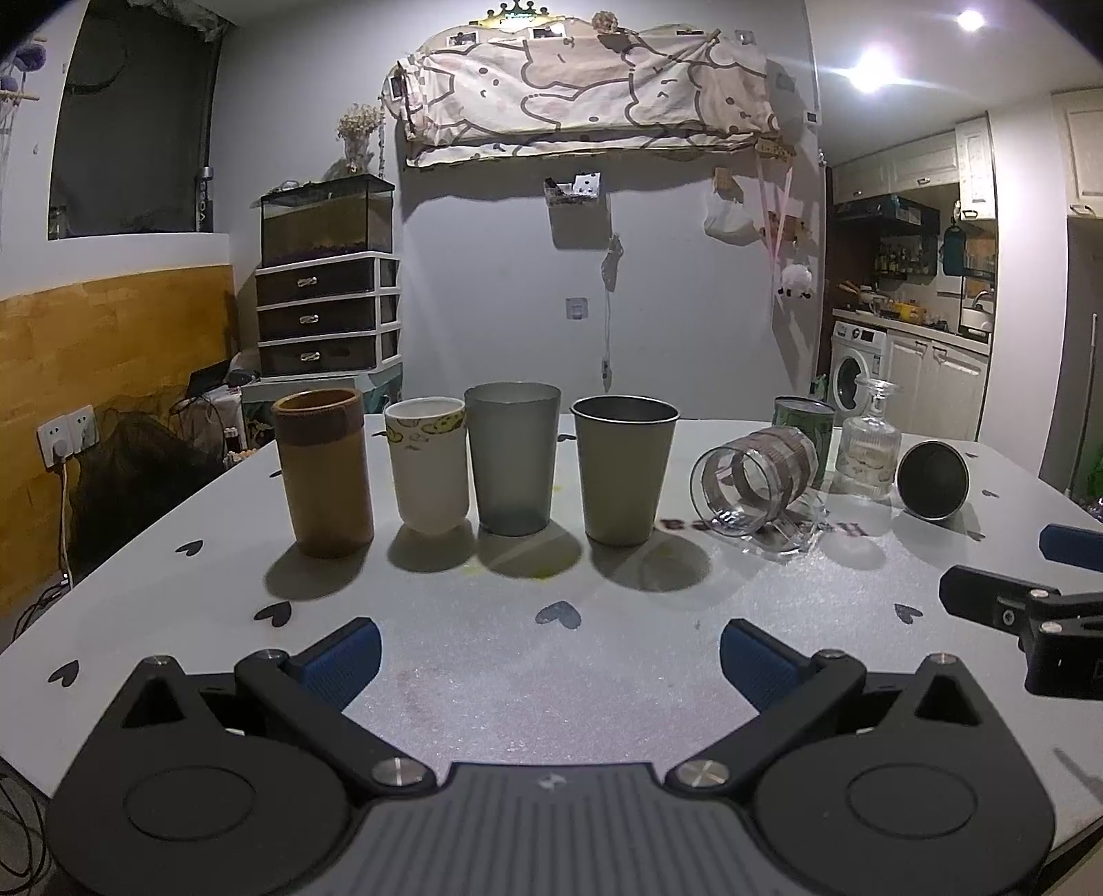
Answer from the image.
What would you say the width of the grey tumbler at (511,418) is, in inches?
2.4 inches or so.

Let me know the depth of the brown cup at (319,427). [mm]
Maybe 324 millimeters.

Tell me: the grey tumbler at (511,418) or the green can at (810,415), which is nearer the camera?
The grey tumbler, it seems.

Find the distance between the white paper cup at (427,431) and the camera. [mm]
That's 353 millimeters.

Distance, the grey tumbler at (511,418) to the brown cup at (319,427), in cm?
approx 13.5 centimeters

